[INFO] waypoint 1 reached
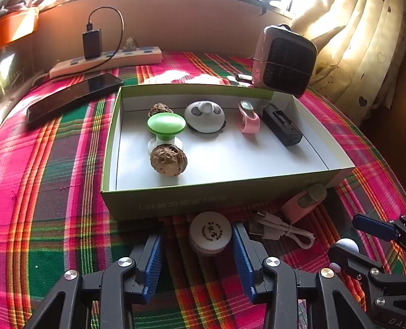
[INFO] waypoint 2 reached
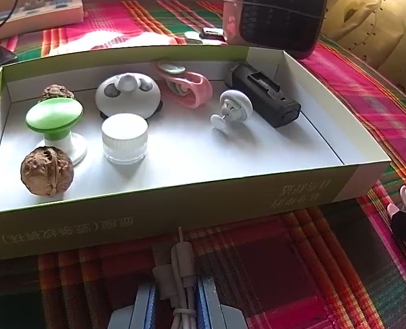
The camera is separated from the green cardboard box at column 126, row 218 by 12.0 cm.
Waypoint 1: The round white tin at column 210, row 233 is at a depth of 11.0 cm.
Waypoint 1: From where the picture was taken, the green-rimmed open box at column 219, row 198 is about 12.7 cm away.
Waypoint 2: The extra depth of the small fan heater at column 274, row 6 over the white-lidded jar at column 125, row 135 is 12.5 cm.
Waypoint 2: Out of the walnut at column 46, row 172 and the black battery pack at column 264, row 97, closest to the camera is the walnut.
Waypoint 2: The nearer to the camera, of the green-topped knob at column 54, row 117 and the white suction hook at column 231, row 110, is the green-topped knob.
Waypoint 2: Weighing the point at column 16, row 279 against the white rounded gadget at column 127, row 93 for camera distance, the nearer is the point at column 16, row 279.
